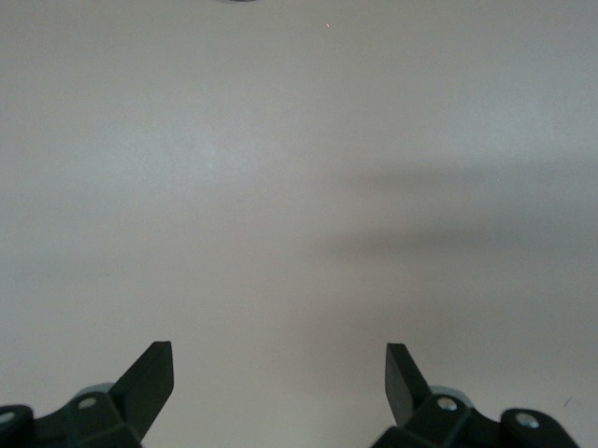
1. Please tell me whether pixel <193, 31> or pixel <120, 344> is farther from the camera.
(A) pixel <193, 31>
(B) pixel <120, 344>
(B) pixel <120, 344>
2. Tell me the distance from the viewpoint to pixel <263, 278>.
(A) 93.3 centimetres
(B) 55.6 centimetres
(B) 55.6 centimetres
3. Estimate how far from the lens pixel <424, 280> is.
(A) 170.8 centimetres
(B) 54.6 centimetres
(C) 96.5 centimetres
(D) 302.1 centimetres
(B) 54.6 centimetres
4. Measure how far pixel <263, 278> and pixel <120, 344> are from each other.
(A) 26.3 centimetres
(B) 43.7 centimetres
(A) 26.3 centimetres
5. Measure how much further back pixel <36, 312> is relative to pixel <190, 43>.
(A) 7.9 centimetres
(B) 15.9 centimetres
(A) 7.9 centimetres
